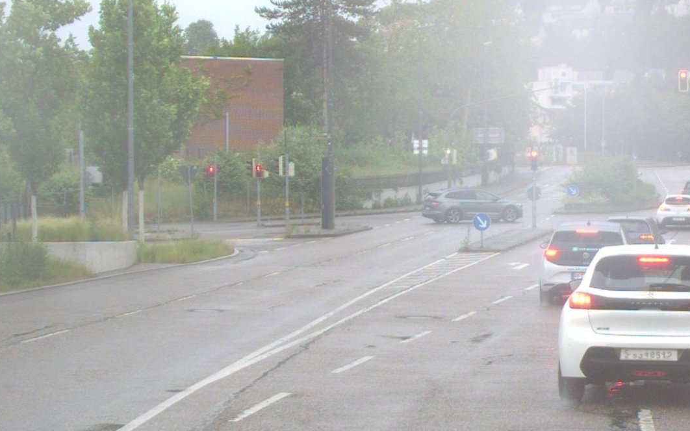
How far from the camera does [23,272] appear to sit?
45.0 metres

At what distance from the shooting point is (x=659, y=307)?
19063 mm

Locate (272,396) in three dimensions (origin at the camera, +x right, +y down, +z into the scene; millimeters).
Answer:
(-635, 1580, 19486)

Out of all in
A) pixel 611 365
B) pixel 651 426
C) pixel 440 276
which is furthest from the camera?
pixel 440 276

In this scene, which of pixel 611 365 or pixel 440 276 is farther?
pixel 440 276

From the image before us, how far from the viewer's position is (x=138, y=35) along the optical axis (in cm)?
6273

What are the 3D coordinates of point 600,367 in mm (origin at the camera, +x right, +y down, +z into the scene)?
(2186, 1288, 18972)

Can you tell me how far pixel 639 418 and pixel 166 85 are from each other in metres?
44.8

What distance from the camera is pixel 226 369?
23149mm

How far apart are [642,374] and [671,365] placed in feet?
0.86

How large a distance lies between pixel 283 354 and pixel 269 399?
252 inches

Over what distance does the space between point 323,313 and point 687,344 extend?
644 inches

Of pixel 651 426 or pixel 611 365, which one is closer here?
pixel 651 426

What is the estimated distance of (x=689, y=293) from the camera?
19087 millimetres

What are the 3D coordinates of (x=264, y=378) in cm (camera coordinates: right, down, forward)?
(-79, 159, 2188)

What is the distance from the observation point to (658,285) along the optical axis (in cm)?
1904

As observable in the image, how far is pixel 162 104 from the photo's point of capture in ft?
206

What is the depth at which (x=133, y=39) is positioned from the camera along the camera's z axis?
63289 millimetres

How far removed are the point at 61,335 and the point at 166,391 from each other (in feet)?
29.6

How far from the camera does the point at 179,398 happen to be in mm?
19145

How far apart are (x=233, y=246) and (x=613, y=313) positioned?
47674 mm

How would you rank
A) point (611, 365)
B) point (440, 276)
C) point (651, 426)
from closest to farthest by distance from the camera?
point (651, 426), point (611, 365), point (440, 276)
